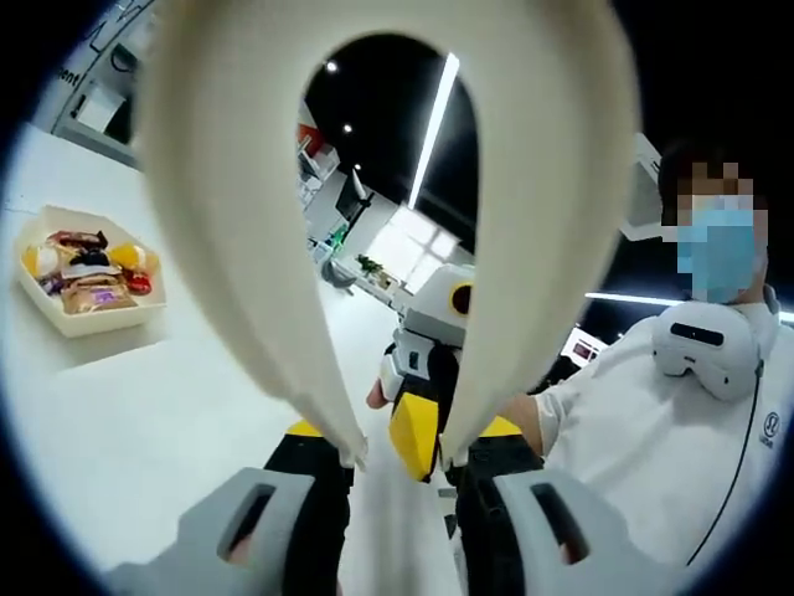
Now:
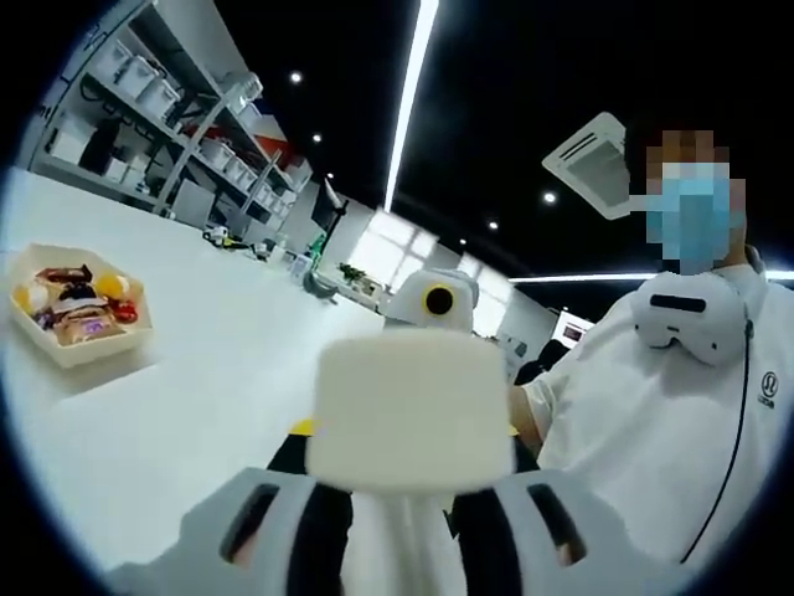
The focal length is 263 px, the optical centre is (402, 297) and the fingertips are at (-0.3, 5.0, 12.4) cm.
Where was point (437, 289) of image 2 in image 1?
[465, 287]
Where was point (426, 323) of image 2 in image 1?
[451, 321]
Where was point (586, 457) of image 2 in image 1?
[590, 477]
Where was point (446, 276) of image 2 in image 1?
[475, 274]
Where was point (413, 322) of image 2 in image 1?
[439, 318]
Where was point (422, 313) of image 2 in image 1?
[447, 310]
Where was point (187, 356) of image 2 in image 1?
[203, 338]
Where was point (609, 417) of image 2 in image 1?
[617, 439]
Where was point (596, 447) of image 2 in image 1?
[600, 468]
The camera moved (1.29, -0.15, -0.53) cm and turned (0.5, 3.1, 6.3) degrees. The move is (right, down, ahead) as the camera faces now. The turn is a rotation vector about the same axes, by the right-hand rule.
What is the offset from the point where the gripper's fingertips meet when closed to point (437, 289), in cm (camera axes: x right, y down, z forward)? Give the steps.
Same point in image 1: (465, 287)
Lens distortion: too large to triangulate
Estimated depth ≈ 21.9 cm
Right of the camera = (x - centre x) · depth / focal length = (437 - 402) · 21.9 / 263 = 2.9 cm
Down from the camera = (y - centre y) · depth / focal length = (289 - 297) · 21.9 / 263 = -0.7 cm
From the fingertips = (right, down, depth) - fingertips = (2.9, -0.7, 21.9) - (-0.3, 5.0, 12.4) = (3.2, -5.7, 9.5) cm
Would the fingertips close on that exact spot? no
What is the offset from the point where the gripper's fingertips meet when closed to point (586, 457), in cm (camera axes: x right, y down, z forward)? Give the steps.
Same point in image 1: (590, 477)
Lens distortion: too large to triangulate
Estimated depth ≈ 19.7 cm
Right of the camera ≈ 20.5 cm
Down from the camera ≈ 17.9 cm
From the fingertips = (right, down, depth) - fingertips = (20.5, 17.9, 19.7) - (-0.3, 5.0, 12.4) = (20.8, 12.9, 7.3) cm
Would the fingertips close on that exact spot? no
